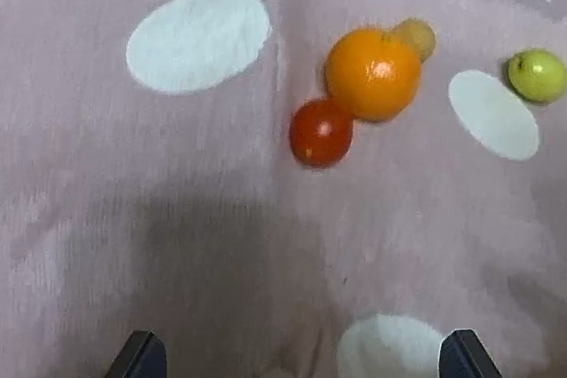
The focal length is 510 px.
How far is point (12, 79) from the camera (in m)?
0.190
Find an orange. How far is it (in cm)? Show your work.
Location: (372, 69)
Edge pixels: (329, 53), (414, 96)
Size in pixels = sqrt((414 - 329)**2 + (96 - 53)**2) = 95 px
True size ~ 4.5 cm
Distance from the camera = focal length * true size / size in pixels = 510 * 4.5 / 95 = 24.2 cm
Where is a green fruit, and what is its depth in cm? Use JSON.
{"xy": [536, 73], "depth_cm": 29.4}
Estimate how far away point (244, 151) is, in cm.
17.9
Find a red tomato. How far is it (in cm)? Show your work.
Location: (321, 125)
Edge pixels: (319, 166), (322, 98)
Size in pixels = sqrt((322 - 319)**2 + (166 - 98)**2) = 68 px
True size ~ 2.9 cm
Distance from the camera = focal length * true size / size in pixels = 510 * 2.9 / 68 = 21.8 cm
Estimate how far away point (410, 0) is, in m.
0.304
